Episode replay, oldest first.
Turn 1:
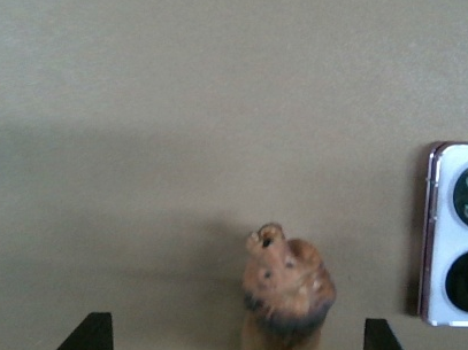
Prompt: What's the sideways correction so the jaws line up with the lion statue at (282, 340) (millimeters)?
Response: right by 15 mm

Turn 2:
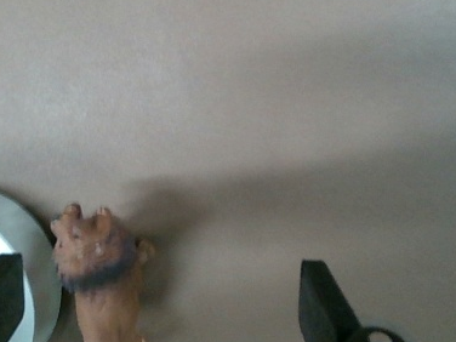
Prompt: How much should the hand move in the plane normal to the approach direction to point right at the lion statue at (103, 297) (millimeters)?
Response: left by 28 mm, down by 24 mm

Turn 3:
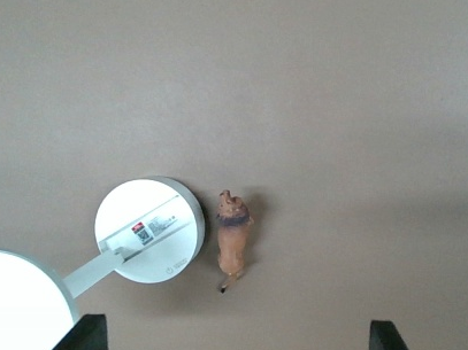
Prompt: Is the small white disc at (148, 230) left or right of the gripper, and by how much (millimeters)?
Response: left by 124 mm

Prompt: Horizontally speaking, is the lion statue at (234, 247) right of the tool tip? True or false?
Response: false

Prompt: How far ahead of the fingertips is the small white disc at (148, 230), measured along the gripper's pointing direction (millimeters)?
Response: about 338 mm

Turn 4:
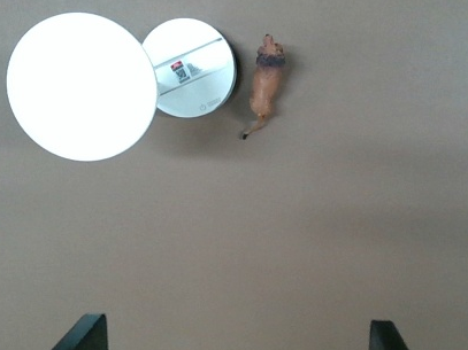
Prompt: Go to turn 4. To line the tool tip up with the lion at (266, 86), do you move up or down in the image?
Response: up

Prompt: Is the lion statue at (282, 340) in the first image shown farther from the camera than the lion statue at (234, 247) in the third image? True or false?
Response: false

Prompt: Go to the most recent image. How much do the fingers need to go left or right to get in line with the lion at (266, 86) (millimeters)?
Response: right by 9 mm

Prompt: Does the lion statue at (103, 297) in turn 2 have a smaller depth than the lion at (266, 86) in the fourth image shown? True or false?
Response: true

